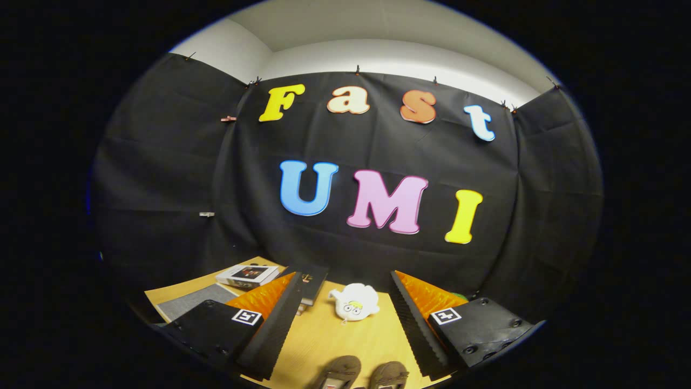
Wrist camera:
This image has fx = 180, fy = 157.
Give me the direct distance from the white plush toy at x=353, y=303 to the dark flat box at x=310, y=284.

About 171 millimetres, straight-line.

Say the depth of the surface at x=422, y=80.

Roughly 777 millimetres.

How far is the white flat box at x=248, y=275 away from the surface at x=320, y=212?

About 496 millimetres.

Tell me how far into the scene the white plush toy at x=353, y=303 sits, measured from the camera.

Close to 502 millimetres.

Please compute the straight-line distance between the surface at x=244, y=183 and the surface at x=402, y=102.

roughly 1077 millimetres

